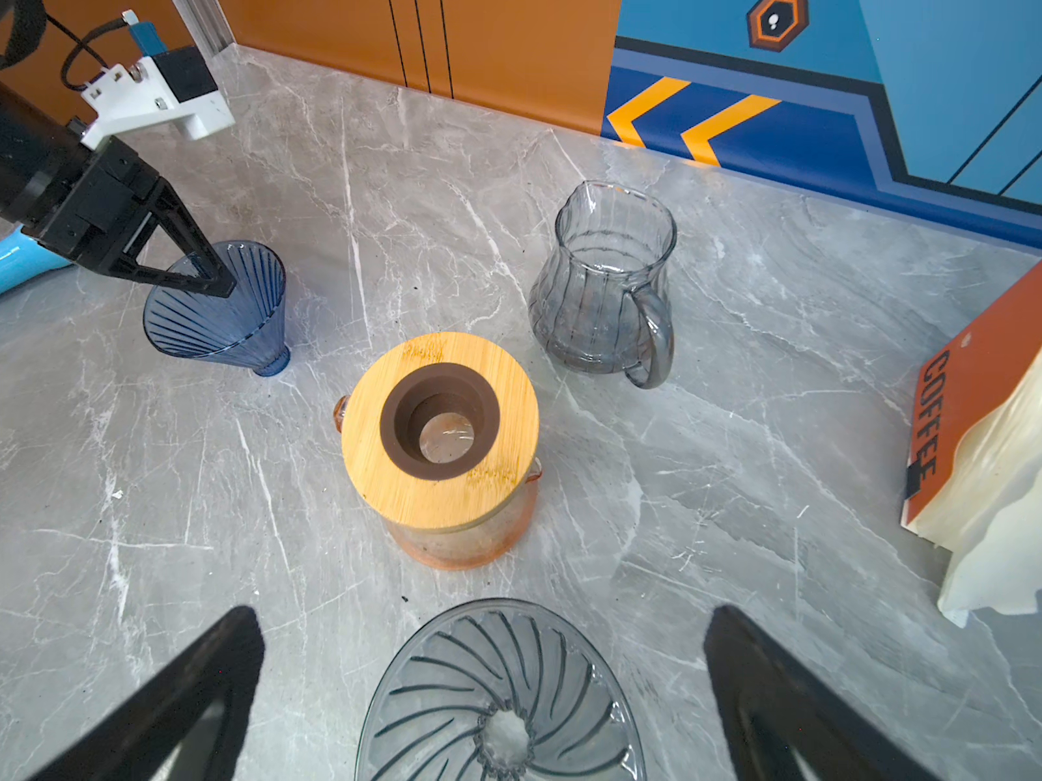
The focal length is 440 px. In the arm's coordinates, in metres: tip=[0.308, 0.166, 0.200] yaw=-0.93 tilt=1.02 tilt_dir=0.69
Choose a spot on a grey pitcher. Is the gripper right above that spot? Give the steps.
Grey pitcher: pixel (602, 327)
Spot straight below the gripper: (505, 647)
Error right in the image ≈ 0.070 m
Error up in the image ≈ 0.177 m
Image right, in the arm's axes = (cos(yaw), sin(yaw)) = (cos(-0.93), sin(-0.93)) = (0.598, -0.802)
Image up, in the arm's axes = (-sin(yaw), cos(yaw)) = (0.802, 0.598)
Move = error right * image right + error up * image up = 0.070 * (0.598, -0.802) + 0.177 * (0.802, 0.598) = (0.184, 0.050) m
New position = tip + move = (0.308, 0.166) + (0.184, 0.050) = (0.492, 0.216) m
Length of the move = sqrt(0.184^2 + 0.050^2) = 0.191 m
Lined up (within 0.02 m)? 0.191 >= 0.02, so no
